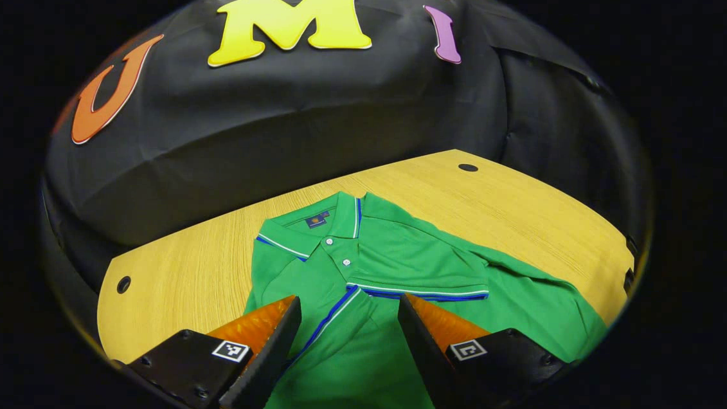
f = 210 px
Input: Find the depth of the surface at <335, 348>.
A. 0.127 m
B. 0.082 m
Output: A
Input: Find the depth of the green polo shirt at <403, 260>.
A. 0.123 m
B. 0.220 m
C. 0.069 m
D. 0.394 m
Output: B
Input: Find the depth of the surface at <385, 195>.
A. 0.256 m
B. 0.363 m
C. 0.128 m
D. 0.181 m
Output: B
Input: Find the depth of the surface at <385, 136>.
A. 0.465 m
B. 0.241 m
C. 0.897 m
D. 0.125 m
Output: A
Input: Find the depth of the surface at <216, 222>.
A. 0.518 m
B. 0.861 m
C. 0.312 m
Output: C
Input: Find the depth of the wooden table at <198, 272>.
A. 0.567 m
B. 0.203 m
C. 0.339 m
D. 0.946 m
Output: B
